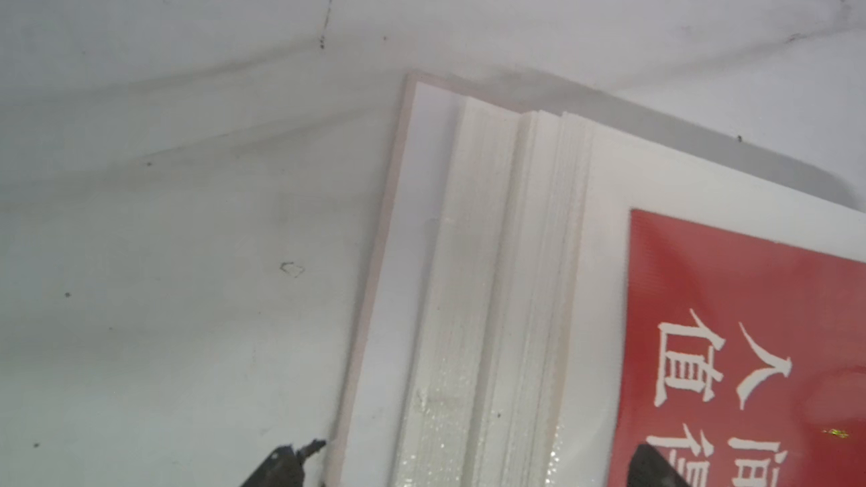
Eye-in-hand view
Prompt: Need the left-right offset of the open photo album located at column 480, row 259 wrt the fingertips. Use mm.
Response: 11 mm right

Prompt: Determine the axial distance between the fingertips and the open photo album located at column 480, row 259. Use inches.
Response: 2.6 in

